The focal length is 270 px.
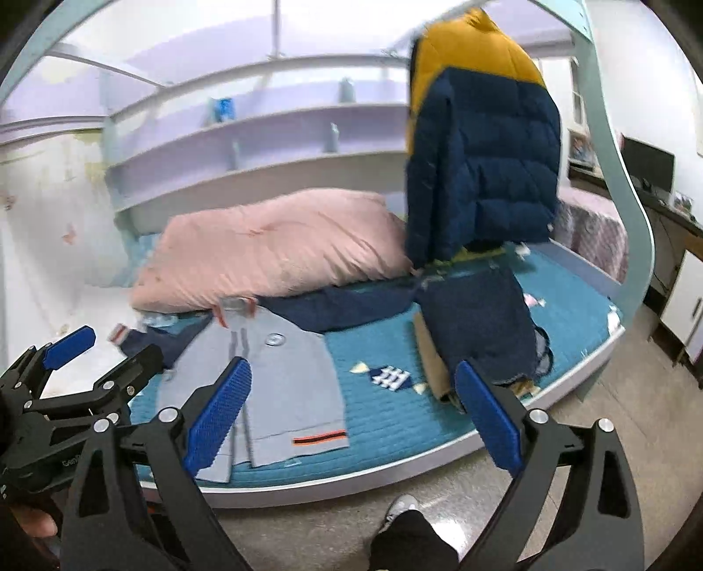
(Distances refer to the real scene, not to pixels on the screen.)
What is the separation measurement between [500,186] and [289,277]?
0.662 m

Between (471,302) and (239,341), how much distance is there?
58.8 centimetres

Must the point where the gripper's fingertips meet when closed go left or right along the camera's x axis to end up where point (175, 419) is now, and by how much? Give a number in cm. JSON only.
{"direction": "left", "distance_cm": 6.1}

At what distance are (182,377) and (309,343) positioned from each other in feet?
1.131

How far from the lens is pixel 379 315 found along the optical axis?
721 mm

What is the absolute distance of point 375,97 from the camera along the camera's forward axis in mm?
1119

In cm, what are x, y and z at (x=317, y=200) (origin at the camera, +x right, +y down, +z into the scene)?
(-12.4, -29.5, 91.6)

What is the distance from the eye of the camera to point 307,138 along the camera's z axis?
1.121 m

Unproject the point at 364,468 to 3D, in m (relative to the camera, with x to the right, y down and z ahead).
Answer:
(0.020, 0.316, 0.385)

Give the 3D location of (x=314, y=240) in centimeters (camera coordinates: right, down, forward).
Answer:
(-11.0, -12.7, 77.3)

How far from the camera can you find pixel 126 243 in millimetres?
1075

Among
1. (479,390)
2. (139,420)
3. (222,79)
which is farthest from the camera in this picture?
(222,79)

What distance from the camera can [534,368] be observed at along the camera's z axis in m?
0.415

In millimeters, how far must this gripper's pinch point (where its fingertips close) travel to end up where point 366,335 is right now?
550

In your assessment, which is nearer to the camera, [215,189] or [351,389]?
[351,389]

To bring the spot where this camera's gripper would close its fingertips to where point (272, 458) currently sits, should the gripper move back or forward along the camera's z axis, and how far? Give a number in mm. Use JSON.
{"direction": "forward", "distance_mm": 269}

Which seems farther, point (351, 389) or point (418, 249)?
point (418, 249)

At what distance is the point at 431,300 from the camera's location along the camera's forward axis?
581 mm

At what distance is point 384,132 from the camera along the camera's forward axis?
1.175m

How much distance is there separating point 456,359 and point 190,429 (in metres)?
0.471

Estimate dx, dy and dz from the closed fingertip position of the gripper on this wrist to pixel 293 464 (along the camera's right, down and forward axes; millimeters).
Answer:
(-105, 279, 261)

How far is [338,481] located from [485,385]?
1.256 feet

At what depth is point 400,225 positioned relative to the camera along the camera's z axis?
32.67 inches

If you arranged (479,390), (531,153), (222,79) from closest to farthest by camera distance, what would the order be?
1. (479,390)
2. (531,153)
3. (222,79)

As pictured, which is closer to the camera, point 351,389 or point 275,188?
point 351,389

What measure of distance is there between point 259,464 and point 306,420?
0.431 feet

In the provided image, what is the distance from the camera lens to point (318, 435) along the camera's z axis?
1.457ft
